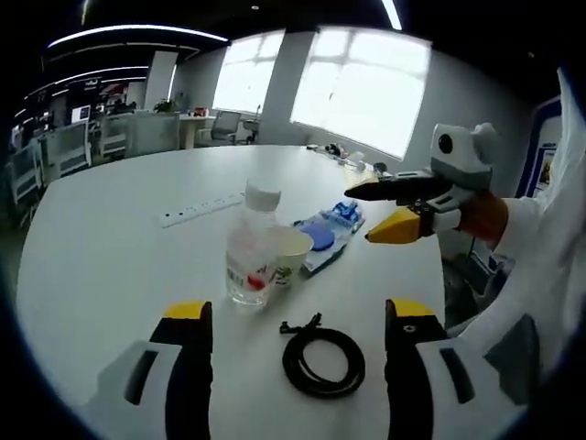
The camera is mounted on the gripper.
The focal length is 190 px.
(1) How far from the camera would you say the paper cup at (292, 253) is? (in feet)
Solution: Depth: 0.8 feet.
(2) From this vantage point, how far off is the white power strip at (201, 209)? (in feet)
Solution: Its depth is about 1.4 feet.
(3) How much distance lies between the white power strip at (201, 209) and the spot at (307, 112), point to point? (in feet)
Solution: Approximately 8.7 feet.
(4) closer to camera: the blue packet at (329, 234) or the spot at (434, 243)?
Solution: It's the blue packet at (329, 234).
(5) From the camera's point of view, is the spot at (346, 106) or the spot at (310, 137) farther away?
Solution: The spot at (310, 137) is further.
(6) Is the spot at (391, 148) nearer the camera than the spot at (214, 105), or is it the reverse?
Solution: Going with the spot at (391, 148).
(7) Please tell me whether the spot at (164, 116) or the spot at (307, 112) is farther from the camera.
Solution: The more distant is the spot at (307, 112).
